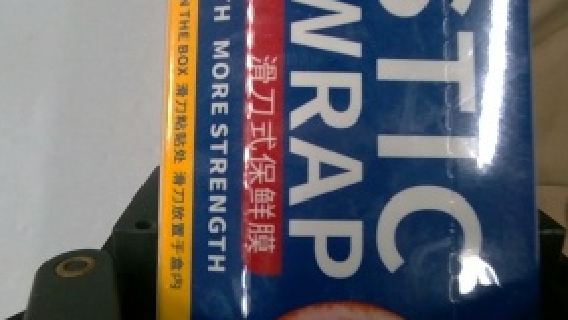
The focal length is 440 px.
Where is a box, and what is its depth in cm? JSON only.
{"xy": [350, 268], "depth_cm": 6.4}
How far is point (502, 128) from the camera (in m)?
0.066
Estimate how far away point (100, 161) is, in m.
0.162
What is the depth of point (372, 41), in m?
0.067
